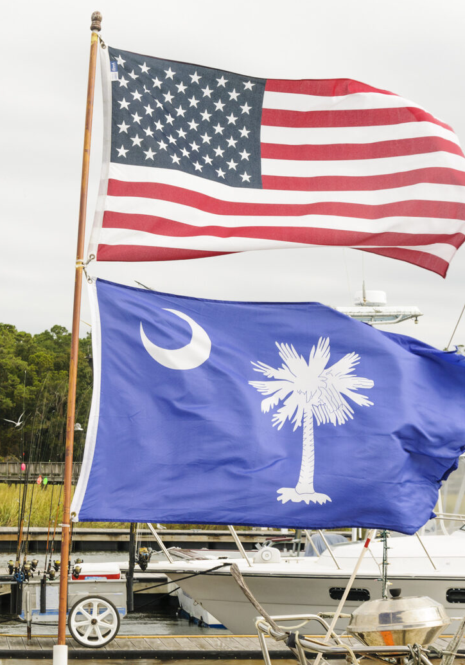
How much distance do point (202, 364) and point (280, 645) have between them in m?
6.65

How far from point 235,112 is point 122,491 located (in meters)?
3.29

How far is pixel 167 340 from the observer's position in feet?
23.7

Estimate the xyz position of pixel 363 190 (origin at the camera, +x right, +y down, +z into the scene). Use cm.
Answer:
(112, -121, 779)

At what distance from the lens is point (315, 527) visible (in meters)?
7.34

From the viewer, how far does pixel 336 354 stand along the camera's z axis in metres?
7.85

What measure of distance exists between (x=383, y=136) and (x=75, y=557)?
2034 centimetres

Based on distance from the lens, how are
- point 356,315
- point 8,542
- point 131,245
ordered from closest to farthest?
point 131,245
point 356,315
point 8,542

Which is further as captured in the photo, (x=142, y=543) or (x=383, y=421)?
(x=142, y=543)

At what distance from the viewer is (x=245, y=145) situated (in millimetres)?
7770

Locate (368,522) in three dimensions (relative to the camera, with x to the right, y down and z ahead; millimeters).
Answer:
(1119, 1564, 7470)

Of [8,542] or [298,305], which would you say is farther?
[8,542]

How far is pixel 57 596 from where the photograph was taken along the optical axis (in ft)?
47.4

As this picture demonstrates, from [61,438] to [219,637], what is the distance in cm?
2884

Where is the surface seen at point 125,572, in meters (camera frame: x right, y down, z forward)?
(-2.05, 4.59, 17.39)

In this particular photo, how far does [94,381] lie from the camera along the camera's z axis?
6710 millimetres

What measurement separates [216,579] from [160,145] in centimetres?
905

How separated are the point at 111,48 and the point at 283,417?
10.6 ft

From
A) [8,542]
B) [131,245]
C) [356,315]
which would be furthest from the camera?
[8,542]

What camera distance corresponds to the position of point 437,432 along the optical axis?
7.89 metres

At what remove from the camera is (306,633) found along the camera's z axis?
14.3 m

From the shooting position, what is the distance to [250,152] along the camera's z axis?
7773 millimetres

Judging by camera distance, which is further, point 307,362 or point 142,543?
point 142,543
